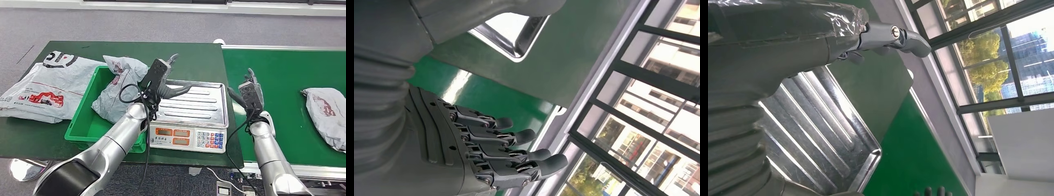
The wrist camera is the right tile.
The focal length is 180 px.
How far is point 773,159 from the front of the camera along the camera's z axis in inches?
10.56
